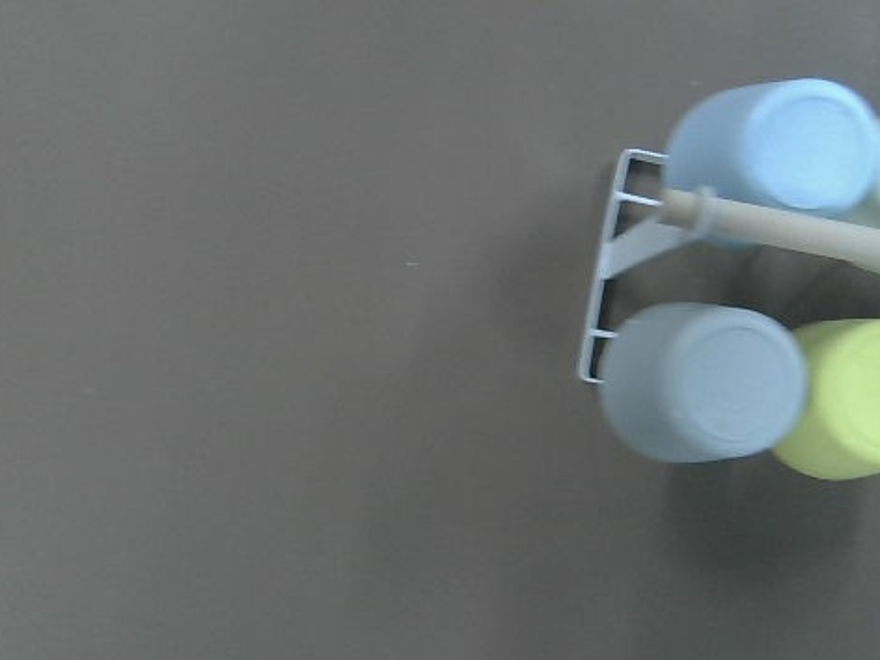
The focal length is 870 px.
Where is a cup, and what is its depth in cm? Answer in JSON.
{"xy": [701, 379], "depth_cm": 31.8}
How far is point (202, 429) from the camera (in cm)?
48.0
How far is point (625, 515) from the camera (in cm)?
48.9
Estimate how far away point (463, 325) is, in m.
0.492
